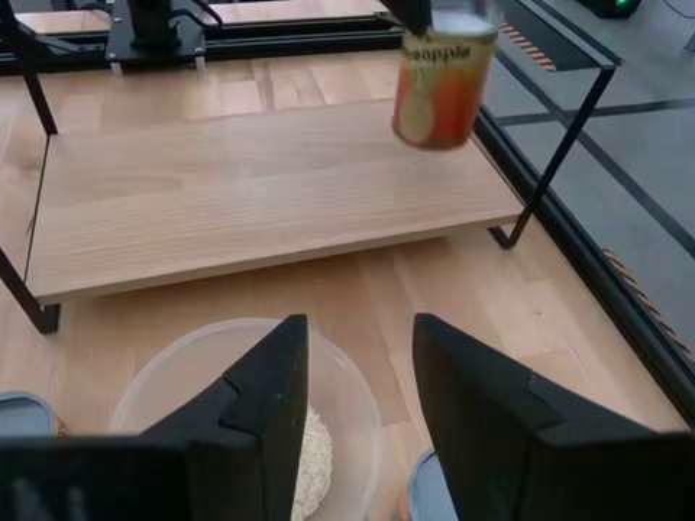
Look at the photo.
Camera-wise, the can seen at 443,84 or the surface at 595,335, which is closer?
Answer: can seen at 443,84
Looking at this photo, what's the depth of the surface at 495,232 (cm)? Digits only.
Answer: 45.9
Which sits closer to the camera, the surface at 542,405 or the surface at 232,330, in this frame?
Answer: surface at 542,405
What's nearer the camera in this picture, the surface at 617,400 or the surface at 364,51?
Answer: surface at 617,400
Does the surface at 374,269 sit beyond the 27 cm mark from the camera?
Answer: Yep
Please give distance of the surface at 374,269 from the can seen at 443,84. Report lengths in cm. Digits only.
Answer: 16.3
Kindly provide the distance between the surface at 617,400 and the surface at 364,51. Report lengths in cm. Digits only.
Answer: 55.3
